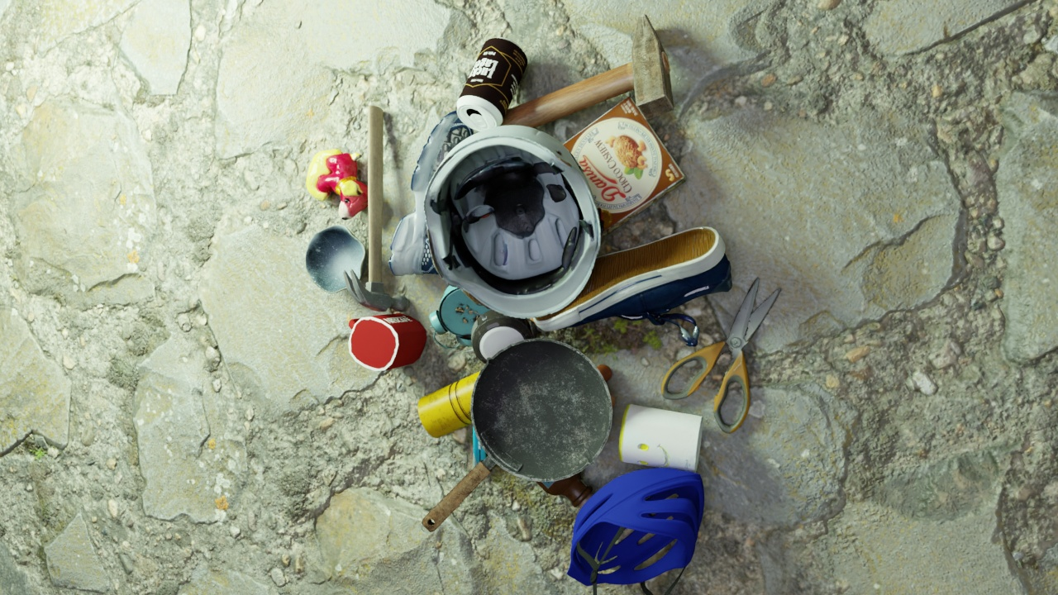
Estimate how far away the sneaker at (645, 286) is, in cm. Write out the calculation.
Edge pixels: (532, 322), (730, 262)
Physical size parallel to the image plane ≈ 29.4 cm
Apparent size = √((730 - 532)² + (322 - 262)²) = 207 px
Focal length ≈ 760 px
Distance = focal length × physical size / apparent size = 760 × 29.4 / 207 = 107.9 cm
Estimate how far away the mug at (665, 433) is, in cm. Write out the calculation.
Edge pixels: (619, 432), (700, 445)
Physical size parallel to the image plane ≈ 11.6 cm
Apparent size = √((700 - 619)² + (445 - 432)²) = 82 px
Distance = focal length × physical size / apparent size = 760 × 11.6 / 82 = 107.5 cm
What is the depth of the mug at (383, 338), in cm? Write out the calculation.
Edge pixels: (348, 342), (426, 342)
Physical size parallel to the image plane ≈ 12.3 cm
Apparent size = 426 - 348 = 78 px
Distance = focal length × physical size / apparent size = 760 × 12.3 / 78 = 119.8 cm
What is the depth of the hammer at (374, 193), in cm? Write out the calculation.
Edge pixels: (369, 107), (398, 311)
Physical size parallel to the image plane ≈ 32.7 cm
Apparent size = √((398 - 369)² + (311 - 107)²) = 206 px
Distance = focal length × physical size / apparent size = 760 × 32.7 / 206 = 120.6 cm
